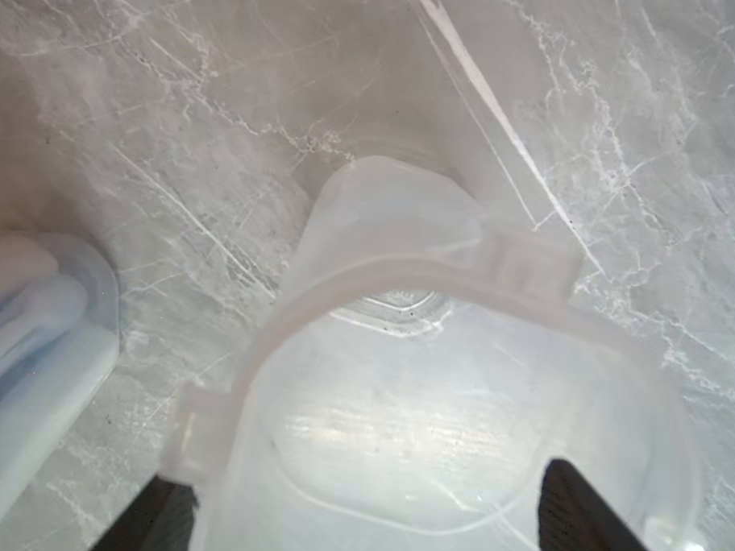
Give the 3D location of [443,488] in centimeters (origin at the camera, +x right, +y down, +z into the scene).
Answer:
(3.3, 8.5, 25.4)

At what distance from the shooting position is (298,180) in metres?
0.21

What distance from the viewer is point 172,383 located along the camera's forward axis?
0.24 meters

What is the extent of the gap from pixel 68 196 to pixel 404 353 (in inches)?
5.73

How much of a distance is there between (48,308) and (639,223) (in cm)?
22.1

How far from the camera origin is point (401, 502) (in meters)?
0.26

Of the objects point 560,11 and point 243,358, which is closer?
point 560,11

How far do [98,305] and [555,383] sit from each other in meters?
0.19

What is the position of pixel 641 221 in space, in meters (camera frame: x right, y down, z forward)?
(0.111, -0.021, 0.218)

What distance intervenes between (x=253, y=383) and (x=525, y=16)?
17.6cm

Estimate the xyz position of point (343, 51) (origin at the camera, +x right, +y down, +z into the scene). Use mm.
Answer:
(-9, -80, 194)

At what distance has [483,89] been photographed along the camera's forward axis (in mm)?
200

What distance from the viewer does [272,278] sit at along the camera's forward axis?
224 mm

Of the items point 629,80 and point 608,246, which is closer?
point 629,80

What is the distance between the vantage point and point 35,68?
19.4cm

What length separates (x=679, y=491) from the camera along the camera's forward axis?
10.13 inches

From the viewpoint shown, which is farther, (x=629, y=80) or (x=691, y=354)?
(x=691, y=354)

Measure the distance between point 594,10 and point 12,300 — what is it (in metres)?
0.22

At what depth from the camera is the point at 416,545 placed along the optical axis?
0.875 feet

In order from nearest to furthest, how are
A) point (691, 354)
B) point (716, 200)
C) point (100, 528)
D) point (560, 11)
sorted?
point (560, 11)
point (716, 200)
point (691, 354)
point (100, 528)

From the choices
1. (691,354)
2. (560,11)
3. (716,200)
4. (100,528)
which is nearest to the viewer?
(560,11)

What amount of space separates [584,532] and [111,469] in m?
0.22

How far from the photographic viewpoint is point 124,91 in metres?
0.20
